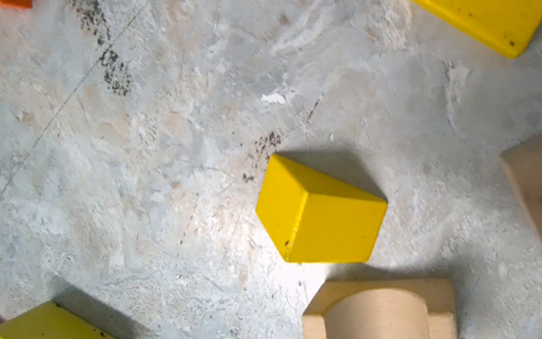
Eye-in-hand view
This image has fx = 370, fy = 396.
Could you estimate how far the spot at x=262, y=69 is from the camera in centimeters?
Somewhere near 17.0 cm.
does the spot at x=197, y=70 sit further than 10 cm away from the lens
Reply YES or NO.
YES
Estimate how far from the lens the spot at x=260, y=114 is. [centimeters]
About 17.4 cm.
